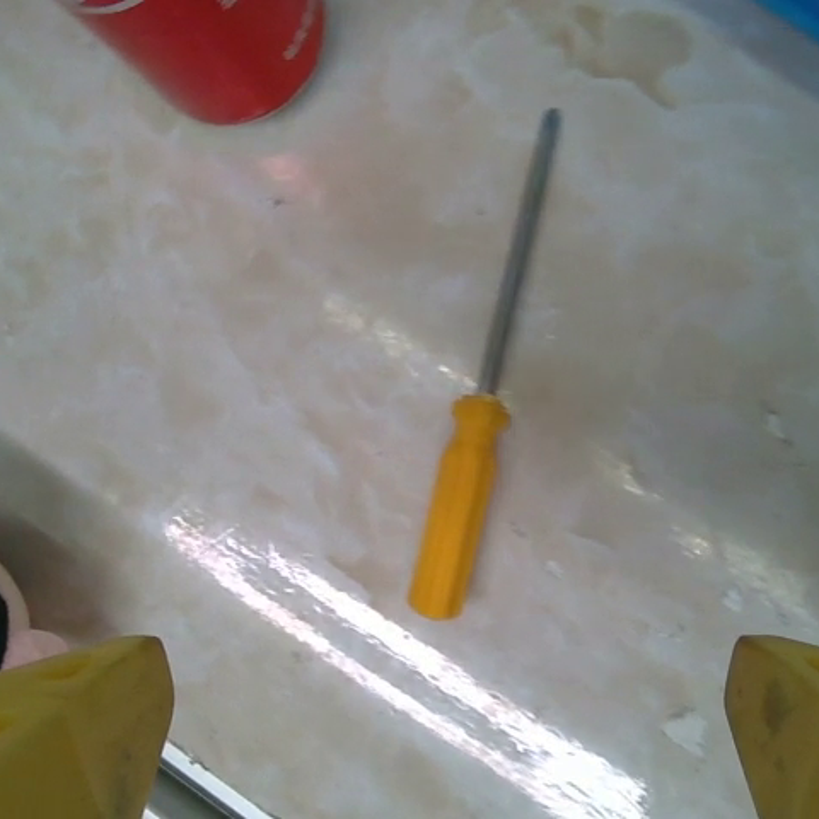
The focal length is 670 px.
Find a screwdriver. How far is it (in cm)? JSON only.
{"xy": [466, 468], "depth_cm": 20.4}
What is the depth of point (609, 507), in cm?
21.2
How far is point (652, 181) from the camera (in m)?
0.21
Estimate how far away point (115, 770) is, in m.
0.08
